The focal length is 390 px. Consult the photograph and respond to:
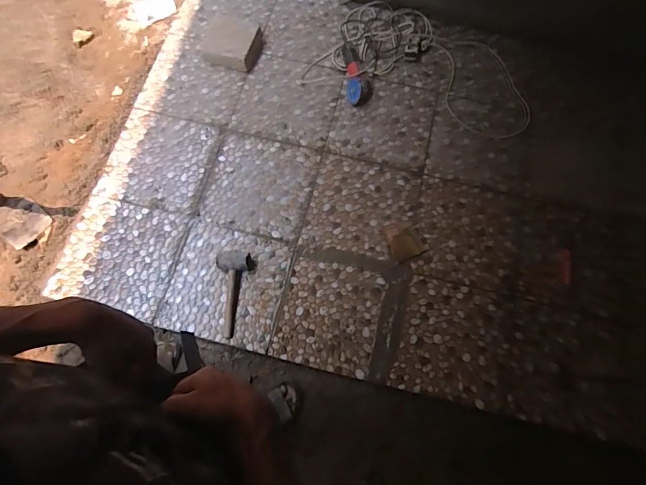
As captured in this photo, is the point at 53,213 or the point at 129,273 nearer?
the point at 129,273

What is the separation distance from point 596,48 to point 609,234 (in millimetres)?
860

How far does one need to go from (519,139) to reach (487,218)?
0.38 metres

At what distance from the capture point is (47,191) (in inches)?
60.03

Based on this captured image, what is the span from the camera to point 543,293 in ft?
4.36

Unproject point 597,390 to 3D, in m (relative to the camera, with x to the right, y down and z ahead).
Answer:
(0.834, 0.447, 1.187)

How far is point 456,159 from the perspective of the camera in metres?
1.52

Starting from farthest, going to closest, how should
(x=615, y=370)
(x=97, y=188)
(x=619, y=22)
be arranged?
1. (x=619, y=22)
2. (x=97, y=188)
3. (x=615, y=370)

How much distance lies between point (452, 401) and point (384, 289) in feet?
1.38

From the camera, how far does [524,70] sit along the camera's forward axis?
1.71m

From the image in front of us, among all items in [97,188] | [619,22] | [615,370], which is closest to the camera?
[615,370]

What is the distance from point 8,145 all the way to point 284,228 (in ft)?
3.95

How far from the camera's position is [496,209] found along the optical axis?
1.45 metres

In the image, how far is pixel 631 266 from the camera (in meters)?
1.32

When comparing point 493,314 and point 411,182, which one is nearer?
point 493,314

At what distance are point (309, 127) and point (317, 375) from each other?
36.57 inches

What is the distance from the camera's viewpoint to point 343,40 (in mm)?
1669

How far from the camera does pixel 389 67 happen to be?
163.3 cm

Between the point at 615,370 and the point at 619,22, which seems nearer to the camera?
the point at 615,370

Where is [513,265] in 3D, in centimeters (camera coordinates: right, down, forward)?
(67.4, 8.0, 137.9)

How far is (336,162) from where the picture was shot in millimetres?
1500

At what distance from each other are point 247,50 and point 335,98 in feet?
1.29

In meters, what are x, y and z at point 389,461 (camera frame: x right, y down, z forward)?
(0.215, 0.710, 1.270)
